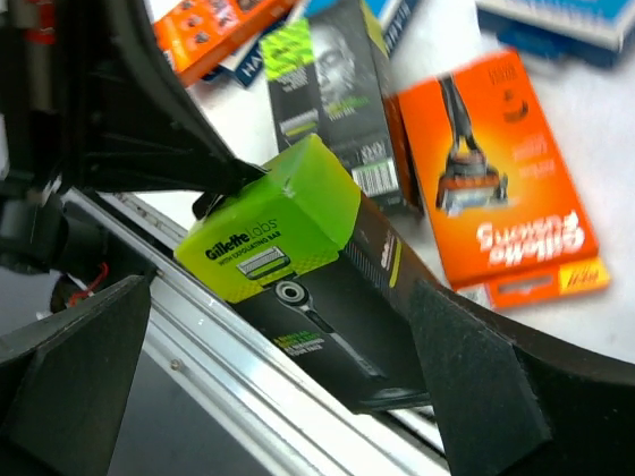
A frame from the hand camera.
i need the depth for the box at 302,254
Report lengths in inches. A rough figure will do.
It's 9 in away.
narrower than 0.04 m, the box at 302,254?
no
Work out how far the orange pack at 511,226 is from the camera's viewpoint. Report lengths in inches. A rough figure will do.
Roughly 13 in from the viewpoint.
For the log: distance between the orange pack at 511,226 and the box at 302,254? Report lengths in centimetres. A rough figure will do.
Approximately 18 cm.
